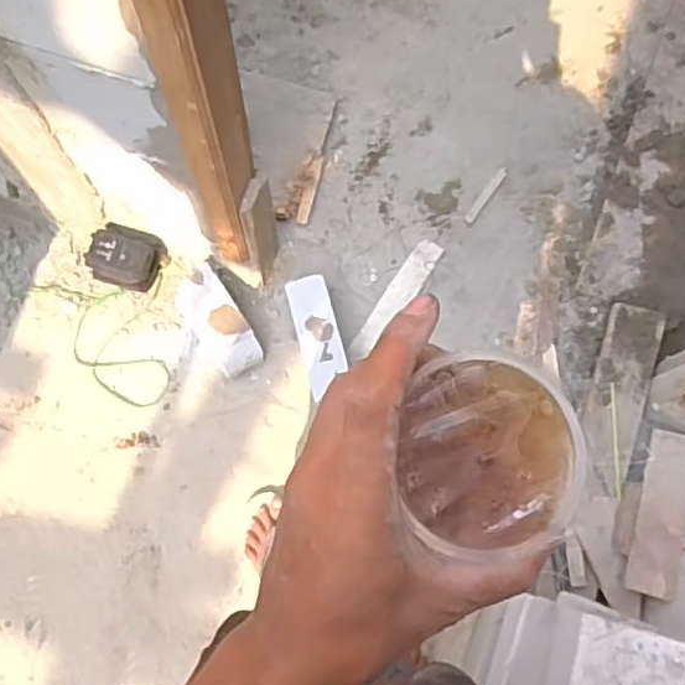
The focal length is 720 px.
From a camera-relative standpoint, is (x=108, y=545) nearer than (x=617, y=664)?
No

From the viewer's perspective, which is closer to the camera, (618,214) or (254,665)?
(254,665)

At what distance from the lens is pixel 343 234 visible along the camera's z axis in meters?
1.50

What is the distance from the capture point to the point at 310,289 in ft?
4.35

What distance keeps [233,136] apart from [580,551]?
36.41 inches

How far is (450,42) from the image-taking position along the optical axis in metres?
1.64

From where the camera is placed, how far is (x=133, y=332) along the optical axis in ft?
4.70

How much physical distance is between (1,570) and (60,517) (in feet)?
0.45

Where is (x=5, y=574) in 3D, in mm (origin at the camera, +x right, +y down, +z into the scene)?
(-614, 422, 1303)

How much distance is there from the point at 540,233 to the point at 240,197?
68.5cm

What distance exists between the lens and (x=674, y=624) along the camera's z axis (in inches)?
46.12

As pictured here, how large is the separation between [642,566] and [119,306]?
1.08 meters

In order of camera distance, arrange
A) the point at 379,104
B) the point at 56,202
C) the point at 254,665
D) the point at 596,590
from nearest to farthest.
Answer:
1. the point at 254,665
2. the point at 596,590
3. the point at 56,202
4. the point at 379,104

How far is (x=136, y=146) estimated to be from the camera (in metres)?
1.03

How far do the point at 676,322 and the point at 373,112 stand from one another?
0.77m

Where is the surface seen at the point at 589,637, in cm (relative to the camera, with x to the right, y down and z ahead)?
(29.4, 35.1, 86.2)

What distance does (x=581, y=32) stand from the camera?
5.436 feet

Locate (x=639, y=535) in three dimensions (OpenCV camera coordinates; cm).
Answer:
(51.8, 33.7, 126.3)

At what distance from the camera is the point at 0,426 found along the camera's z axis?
4.503ft

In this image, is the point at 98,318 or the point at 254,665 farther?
the point at 98,318

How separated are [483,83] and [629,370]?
70.8 centimetres

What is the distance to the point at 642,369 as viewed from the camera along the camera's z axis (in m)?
1.38

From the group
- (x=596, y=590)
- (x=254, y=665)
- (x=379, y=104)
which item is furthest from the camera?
(x=379, y=104)
